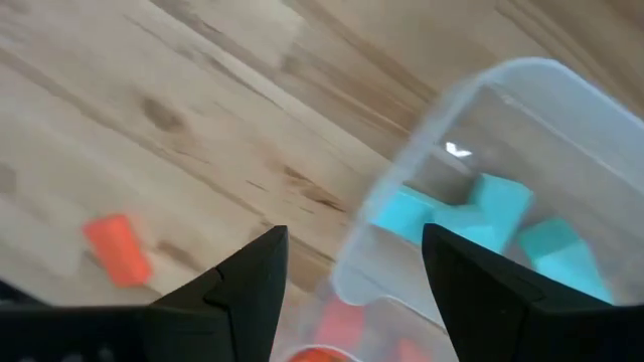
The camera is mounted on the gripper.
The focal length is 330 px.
how far away is the spot at [105, 296] from the camera in this shot
(in cm) -> 30.8
how far away is the spot at [45, 226] from the camera in this shot
(in cm) -> 28.7
how far away is the spot at [425, 118] from the camera in this shot
(in cm) -> 20.9
how far away is the spot at [295, 187] from the camera in this shot
(in cm) -> 24.0
